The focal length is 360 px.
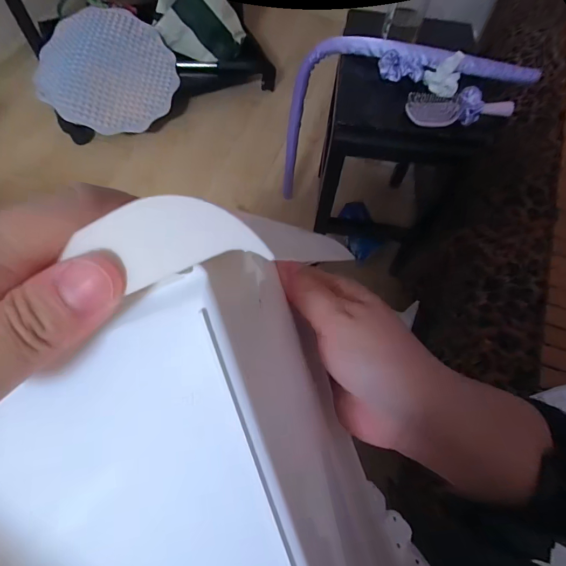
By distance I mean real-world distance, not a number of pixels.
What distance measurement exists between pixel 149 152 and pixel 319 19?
4.601ft

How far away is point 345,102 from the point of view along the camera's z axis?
74.1 centimetres

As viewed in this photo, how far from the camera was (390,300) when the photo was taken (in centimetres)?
94.1

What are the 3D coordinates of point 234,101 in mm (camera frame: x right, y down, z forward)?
(-183, -689, 1356)

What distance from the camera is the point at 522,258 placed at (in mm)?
572

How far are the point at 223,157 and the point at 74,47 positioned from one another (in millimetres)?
544

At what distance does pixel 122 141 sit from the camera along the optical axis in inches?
45.91

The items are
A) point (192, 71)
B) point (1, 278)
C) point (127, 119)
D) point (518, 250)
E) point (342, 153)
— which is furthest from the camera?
point (192, 71)

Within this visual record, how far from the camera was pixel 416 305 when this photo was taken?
0.828 m

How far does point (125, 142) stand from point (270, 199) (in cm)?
51.5

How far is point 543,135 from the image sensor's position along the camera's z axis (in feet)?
2.187

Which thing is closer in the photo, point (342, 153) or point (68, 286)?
point (68, 286)

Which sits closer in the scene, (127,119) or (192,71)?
(127,119)

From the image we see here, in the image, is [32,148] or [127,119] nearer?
[127,119]

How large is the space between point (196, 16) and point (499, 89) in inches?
37.41

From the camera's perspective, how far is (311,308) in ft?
0.617

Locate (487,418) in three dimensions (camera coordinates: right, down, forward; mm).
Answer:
(98, 65, 172)

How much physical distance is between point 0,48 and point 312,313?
1.509 m

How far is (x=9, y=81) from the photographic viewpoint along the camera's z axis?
118.5 cm

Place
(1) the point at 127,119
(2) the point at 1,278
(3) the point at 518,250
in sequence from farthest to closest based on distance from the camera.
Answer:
(1) the point at 127,119, (3) the point at 518,250, (2) the point at 1,278

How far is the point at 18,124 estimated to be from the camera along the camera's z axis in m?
1.255

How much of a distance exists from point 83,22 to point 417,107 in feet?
3.685

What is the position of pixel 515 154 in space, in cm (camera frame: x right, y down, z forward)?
(44.1, -24.4, 67.9)
